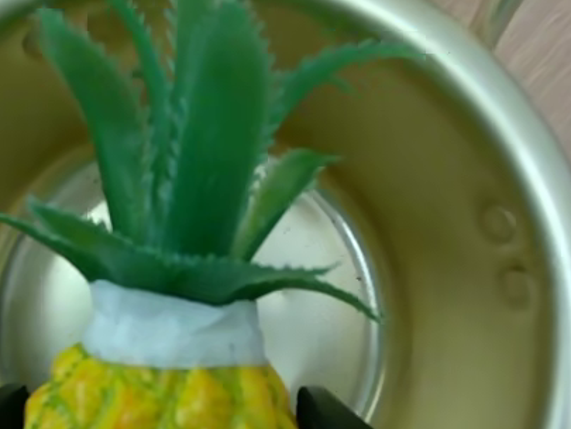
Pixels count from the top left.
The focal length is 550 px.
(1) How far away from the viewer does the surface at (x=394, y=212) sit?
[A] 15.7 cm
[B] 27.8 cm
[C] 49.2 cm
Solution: A
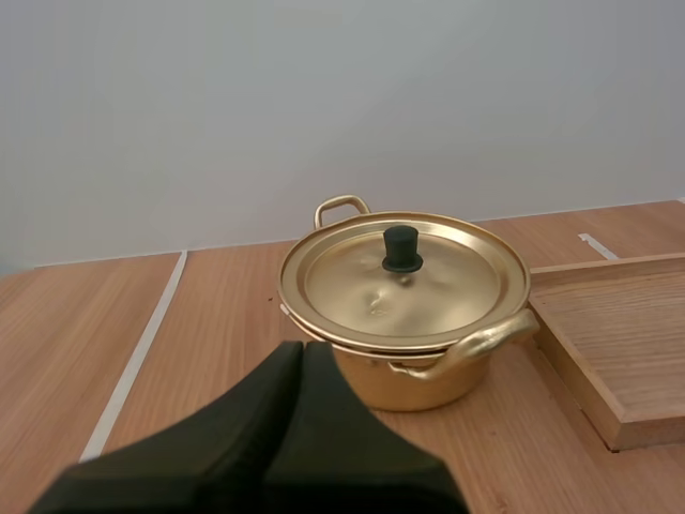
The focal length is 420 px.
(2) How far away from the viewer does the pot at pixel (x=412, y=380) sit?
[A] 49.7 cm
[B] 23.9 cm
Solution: B
